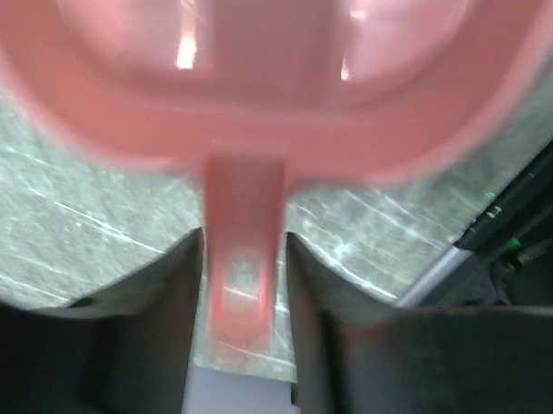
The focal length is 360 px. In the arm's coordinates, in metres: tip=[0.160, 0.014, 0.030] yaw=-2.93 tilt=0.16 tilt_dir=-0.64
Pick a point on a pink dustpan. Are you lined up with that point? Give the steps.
Pink dustpan: at (267, 86)
Spot straight below the gripper: (247, 227)
Offset right in the image ≈ 0.005 m
Offset up in the image ≈ 0.057 m
Image right, in the arm's axes = (cos(yaw), sin(yaw)) = (cos(-2.93), sin(-2.93)) = (-0.978, -0.210)
Image up, in the arm's axes = (-sin(yaw), cos(yaw)) = (0.210, -0.978)
Move = offset right × image right + offset up × image up = 0.005 × (-0.978, -0.210) + 0.057 × (0.210, -0.978) = (0.007, -0.057) m
Goal = tip + move = (0.160, 0.014) + (0.007, -0.057) = (0.167, -0.043) m
Length of the move = √(0.007² + (-0.057)²) = 0.057 m
Lined up (within 0.02 m)? 0.057 ≥ 0.02, so no
